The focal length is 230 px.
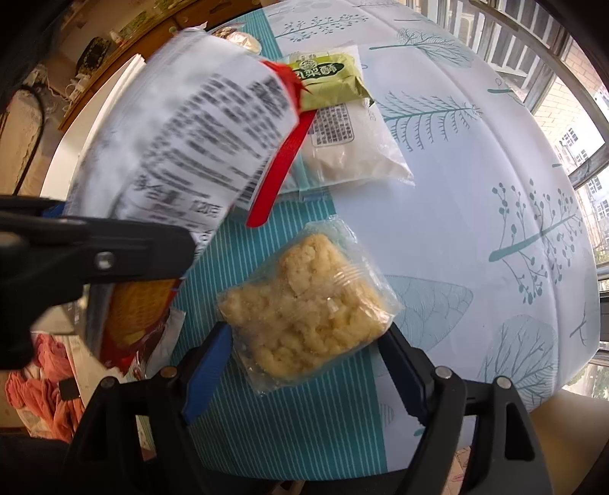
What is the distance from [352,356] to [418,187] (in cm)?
10.1

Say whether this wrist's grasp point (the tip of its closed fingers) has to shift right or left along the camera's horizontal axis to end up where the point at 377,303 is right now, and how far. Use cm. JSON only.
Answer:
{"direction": "right", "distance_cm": 2.9}

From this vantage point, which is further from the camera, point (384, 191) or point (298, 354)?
point (384, 191)

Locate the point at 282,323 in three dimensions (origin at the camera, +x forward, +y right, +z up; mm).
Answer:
(99, -10, -27)

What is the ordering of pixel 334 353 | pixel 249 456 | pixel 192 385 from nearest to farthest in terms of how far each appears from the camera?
pixel 192 385
pixel 334 353
pixel 249 456

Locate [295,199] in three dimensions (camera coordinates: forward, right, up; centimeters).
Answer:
(13.4, -0.5, 3.7)

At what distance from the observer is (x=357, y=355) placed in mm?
113

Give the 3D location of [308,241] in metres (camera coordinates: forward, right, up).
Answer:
(0.102, 0.001, 0.009)

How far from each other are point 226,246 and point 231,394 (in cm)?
9.5

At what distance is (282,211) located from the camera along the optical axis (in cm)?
13.5

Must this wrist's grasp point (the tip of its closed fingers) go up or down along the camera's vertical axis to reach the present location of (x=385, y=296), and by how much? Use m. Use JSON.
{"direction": "up", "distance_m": 0.021}

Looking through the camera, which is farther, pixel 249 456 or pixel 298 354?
pixel 249 456

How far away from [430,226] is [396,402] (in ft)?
0.32

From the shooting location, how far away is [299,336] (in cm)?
9.6

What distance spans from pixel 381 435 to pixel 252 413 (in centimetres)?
7.9

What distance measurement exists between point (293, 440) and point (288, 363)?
67 millimetres

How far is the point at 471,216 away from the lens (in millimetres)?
108

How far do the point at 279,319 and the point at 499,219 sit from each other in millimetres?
138

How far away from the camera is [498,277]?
99 millimetres

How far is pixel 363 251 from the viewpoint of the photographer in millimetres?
109

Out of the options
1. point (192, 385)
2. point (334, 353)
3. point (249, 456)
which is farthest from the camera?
point (249, 456)

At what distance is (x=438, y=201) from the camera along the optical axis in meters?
0.11

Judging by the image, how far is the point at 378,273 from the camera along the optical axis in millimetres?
108

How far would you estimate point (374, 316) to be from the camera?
0.301 ft

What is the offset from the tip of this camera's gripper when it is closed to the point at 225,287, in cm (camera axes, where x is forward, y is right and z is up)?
(0.7, -5.0, 2.1)

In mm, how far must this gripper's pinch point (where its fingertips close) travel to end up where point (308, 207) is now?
68

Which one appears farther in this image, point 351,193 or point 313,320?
point 351,193
